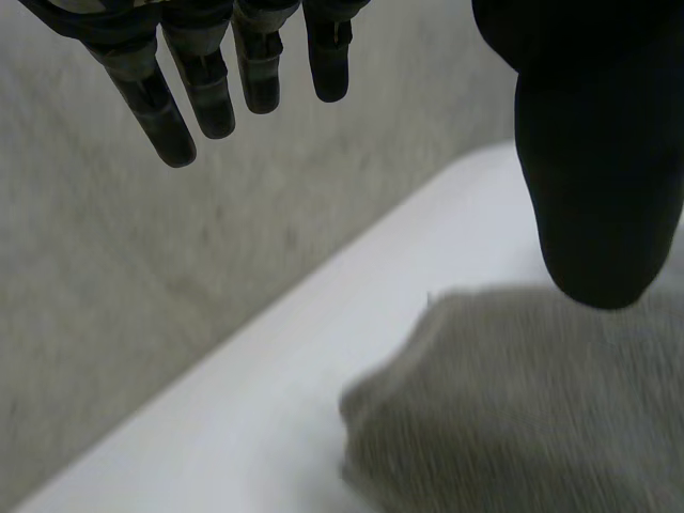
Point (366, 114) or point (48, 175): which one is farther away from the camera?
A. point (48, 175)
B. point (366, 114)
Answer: B
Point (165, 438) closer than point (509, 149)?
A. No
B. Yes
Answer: B
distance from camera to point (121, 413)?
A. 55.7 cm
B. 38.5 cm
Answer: A
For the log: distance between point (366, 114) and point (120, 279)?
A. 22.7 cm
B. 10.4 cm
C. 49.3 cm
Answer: C
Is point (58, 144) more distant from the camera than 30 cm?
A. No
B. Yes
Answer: B
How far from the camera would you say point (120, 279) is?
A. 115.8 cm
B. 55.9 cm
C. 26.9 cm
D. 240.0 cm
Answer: B
